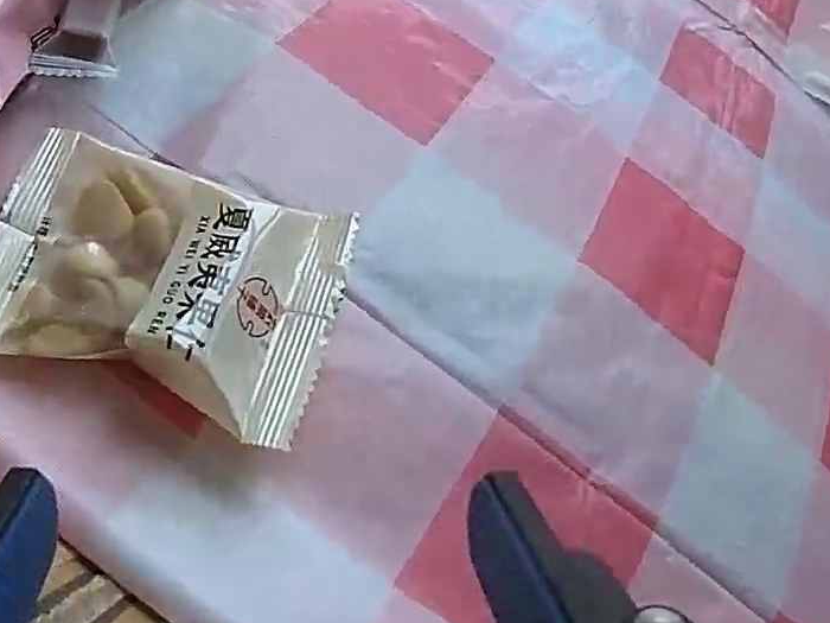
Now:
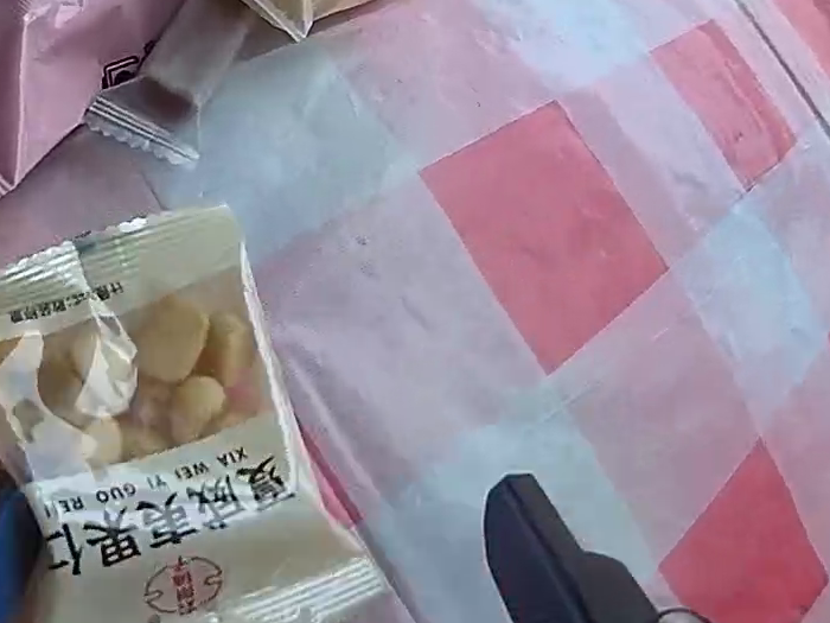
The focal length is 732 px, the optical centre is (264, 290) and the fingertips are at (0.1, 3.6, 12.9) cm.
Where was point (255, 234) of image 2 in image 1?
[176, 109]
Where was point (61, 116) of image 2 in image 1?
[14, 67]
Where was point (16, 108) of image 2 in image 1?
out of view
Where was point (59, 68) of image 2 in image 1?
[3, 36]
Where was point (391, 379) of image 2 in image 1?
[309, 175]
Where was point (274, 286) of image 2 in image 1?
[201, 138]
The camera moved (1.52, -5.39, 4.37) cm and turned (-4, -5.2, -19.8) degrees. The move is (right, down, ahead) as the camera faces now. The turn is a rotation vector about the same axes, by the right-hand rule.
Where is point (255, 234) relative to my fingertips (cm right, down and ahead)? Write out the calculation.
In image 1: (176, 109)
Lens distortion: small
Corrected for the turn = (176, 109) rotated by (4, 5.2, 19.8) degrees = (317, 47)
Disparity in y = 47 - 234 = -187 px
Pixels from centre = 47 - 290 = -243 px
Depth = (focal length * move down - pixels from centre * move ahead) / disparity = (732 * (-5.39) - (-243) * 4.37) / (-187) = (-3945.48 - (-1061.91)) / (-187) = -2883.57 / (-187) = 15.4 cm
Right of the camera = (x - centre x) * depth / focal length = (255 - 264) * 15.4 / 732 = -0.2 cm
Down from the camera = (y - centre y) * depth / focal length = (234 - 290) * 15.4 / 732 = -1.2 cm
Offset = (right, down, depth) - fingertips = (-0.2, -1.2, 15.4) - (0.1, 3.6, 12.9) = (-0.3, -4.8, 2.5) cm
Between the fingers? no
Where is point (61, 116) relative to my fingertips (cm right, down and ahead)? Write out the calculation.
In image 1: (14, 67)
Lens distortion: too large to triangulate
Depth by eye ≈ 13.5 cm
Right of the camera ≈ -3.9 cm
Down from the camera ≈ -3.3 cm
Offset = (right, down, depth) - fingertips = (-3.9, -3.3, 13.5) - (0.1, 3.6, 12.9) = (-4.0, -6.9, 0.6) cm
Between the fingers? no
